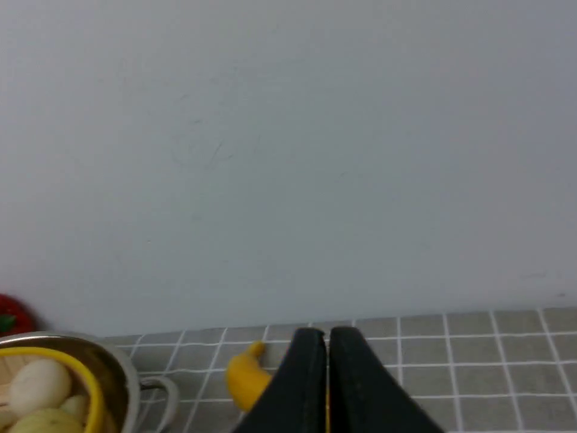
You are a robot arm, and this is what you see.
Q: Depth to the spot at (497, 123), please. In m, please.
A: 0.402 meters
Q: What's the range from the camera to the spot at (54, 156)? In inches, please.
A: 18.7 inches
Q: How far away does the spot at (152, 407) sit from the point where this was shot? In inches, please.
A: 17.8 inches
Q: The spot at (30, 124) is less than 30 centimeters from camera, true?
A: No
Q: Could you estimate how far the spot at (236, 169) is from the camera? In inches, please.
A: 17.9 inches
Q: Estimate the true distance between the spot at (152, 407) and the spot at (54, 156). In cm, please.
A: 22.9 centimeters
